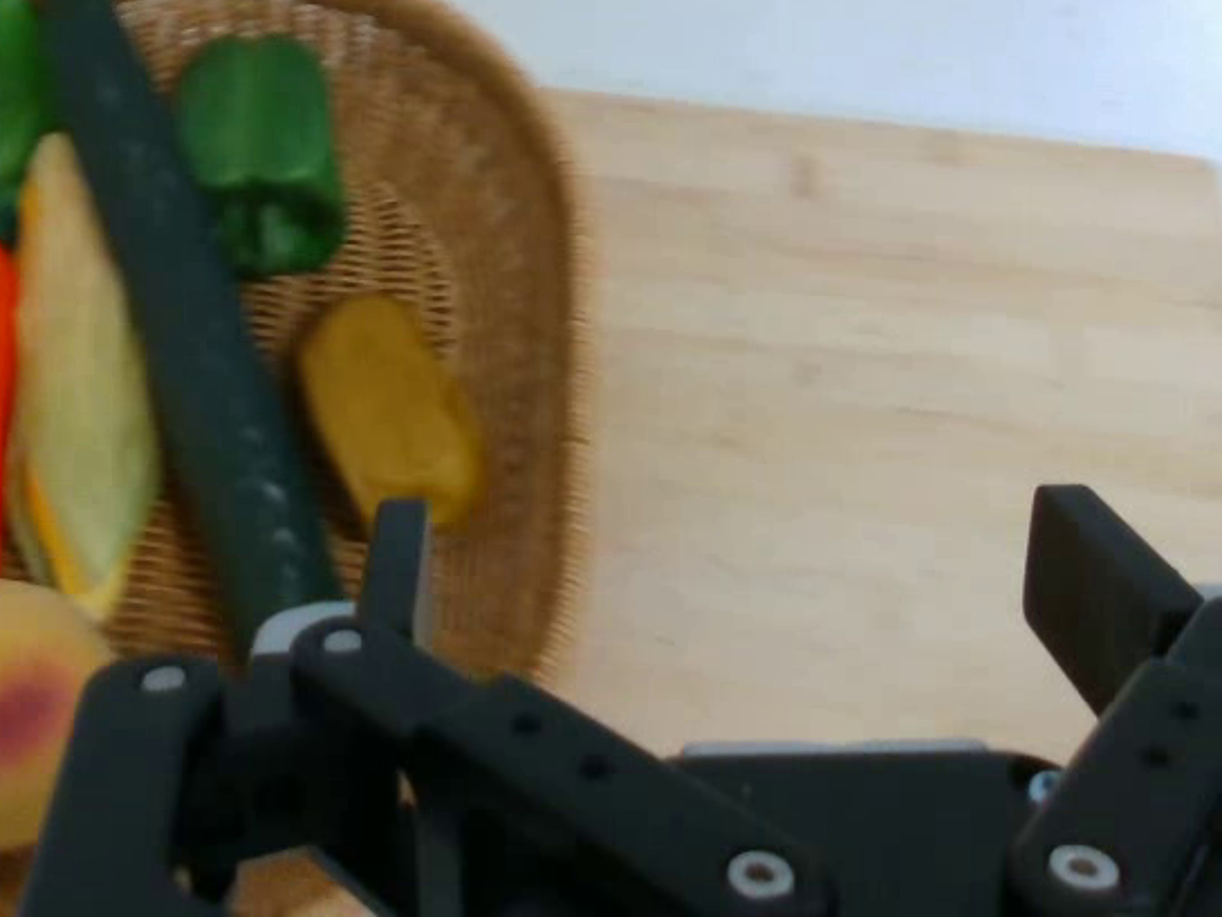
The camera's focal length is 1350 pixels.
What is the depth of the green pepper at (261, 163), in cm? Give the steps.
Real span ≈ 9.0 cm
Edge pixels: (244, 38), (276, 271)
Span in pixels = sqrt((276 - 244)^2 + (271 - 38)^2) = 235 px
Distance from the camera = focal length * real span / span in pixels = 1350 * 9.0 / 235 = 51.7 cm
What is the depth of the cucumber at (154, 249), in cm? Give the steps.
Real span ≈ 3.5 cm
Edge pixels: (117, 263), (214, 228)
Span in pixels = sqrt((214 - 117)^2 + (263 - 228)^2) = 103 px
Distance from the camera = focal length * real span / span in pixels = 1350 * 3.5 / 103 = 45.9 cm
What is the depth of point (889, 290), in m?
0.572
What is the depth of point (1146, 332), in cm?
57.5
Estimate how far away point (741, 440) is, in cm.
53.4
